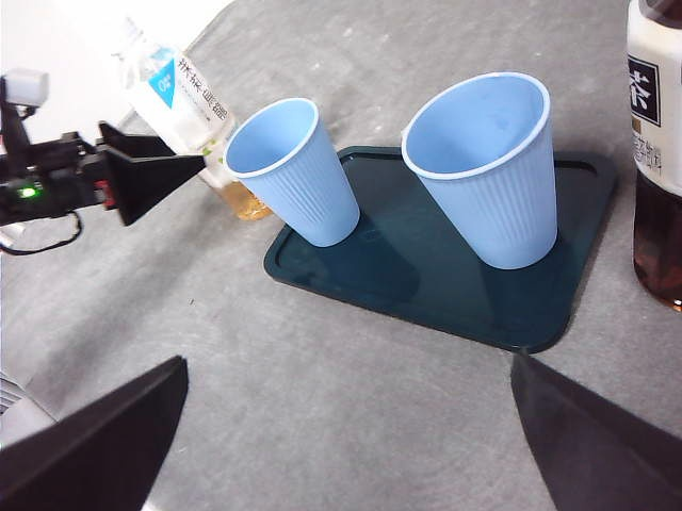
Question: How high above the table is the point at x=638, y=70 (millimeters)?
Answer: approximately 156 millimetres

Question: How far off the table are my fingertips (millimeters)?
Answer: approximately 185 millimetres

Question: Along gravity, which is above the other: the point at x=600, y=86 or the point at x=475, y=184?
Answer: the point at x=475, y=184

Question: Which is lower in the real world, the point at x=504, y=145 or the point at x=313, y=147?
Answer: the point at x=504, y=145

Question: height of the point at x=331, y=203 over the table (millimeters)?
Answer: approximately 47 millimetres

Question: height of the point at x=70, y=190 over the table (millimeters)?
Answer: approximately 144 millimetres

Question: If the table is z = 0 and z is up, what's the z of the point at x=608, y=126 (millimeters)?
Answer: approximately 0 millimetres

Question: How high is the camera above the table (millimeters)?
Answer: approximately 289 millimetres

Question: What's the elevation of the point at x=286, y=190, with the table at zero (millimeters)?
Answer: approximately 85 millimetres

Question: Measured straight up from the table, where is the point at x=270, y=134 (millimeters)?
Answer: approximately 94 millimetres

